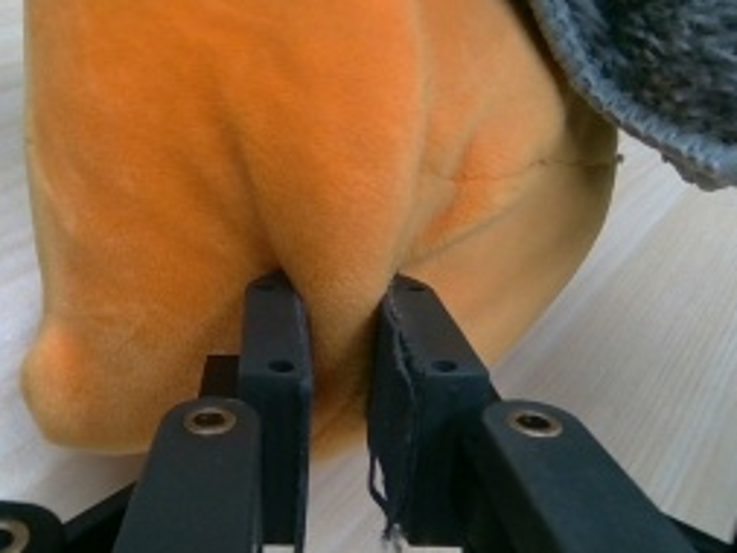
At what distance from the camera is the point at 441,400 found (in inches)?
3.00

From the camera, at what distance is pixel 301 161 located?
0.278ft

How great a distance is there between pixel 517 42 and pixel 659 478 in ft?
0.499

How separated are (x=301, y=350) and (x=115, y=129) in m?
0.040

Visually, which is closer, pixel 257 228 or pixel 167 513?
pixel 167 513

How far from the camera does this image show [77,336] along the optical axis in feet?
0.298

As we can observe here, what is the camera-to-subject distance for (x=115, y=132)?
0.084m

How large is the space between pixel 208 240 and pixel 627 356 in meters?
0.183

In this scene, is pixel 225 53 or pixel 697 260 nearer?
pixel 225 53

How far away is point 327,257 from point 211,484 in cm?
3.9

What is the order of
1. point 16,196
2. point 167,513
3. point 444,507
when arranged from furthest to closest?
point 16,196 > point 444,507 > point 167,513

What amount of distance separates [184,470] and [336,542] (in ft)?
0.314

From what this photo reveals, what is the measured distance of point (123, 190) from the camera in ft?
0.284

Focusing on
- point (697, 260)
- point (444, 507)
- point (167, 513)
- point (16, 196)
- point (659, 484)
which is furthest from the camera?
point (697, 260)

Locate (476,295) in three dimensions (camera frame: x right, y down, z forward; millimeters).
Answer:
(19, 4, 121)

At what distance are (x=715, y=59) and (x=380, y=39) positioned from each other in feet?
0.172

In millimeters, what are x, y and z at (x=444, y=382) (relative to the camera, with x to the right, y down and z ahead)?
(9, 13, 76)

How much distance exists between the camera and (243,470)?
0.061m

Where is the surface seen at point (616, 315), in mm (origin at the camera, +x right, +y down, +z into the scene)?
(89, 15, 245)

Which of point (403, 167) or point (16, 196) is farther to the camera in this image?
point (16, 196)

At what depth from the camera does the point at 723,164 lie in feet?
0.332

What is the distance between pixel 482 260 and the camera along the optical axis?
11.5 centimetres

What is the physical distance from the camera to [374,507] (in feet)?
0.507
